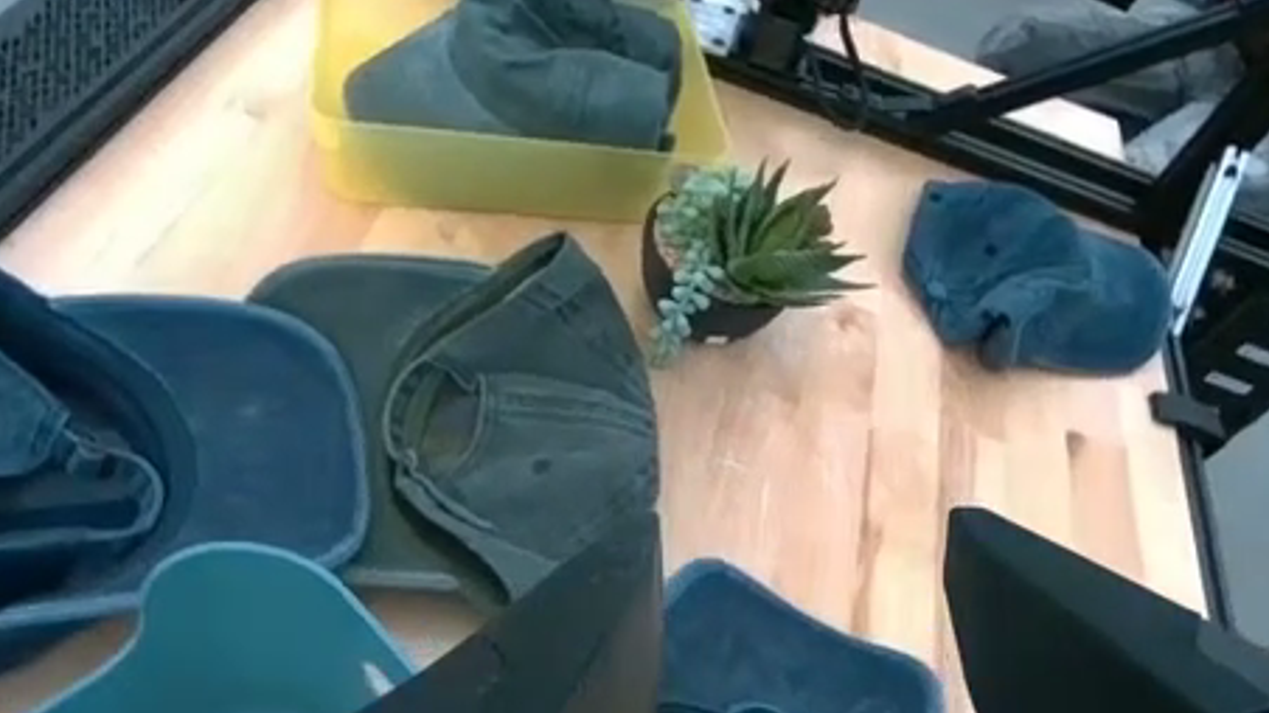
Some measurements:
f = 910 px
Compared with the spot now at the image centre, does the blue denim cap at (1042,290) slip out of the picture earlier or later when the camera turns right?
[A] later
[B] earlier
A
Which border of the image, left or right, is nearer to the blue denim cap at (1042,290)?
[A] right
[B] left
A
